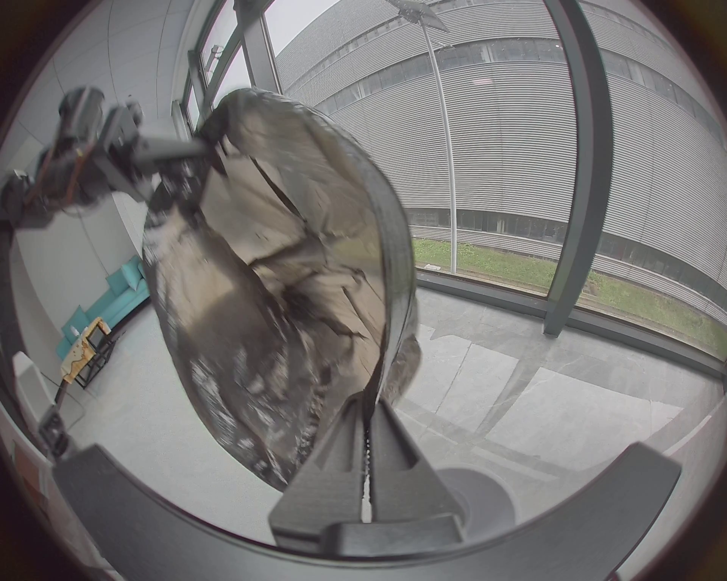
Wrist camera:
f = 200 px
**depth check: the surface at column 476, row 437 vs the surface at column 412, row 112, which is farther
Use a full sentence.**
As for the surface at column 476, row 437 and the surface at column 412, row 112, the farther away is the surface at column 412, row 112.

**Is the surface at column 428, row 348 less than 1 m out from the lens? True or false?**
true

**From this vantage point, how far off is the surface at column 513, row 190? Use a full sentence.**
Seen from the camera, the surface at column 513, row 190 lies at a depth of 0.546 m.

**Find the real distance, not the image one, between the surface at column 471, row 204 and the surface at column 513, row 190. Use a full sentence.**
As the crow flies, the surface at column 471, row 204 to the surface at column 513, row 190 is 0.175 m.

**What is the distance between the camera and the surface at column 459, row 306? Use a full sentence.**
Along the camera's viewing axis, the surface at column 459, row 306 is 0.840 m out.

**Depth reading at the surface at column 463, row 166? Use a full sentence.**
The photo places the surface at column 463, row 166 at a depth of 0.610 m.

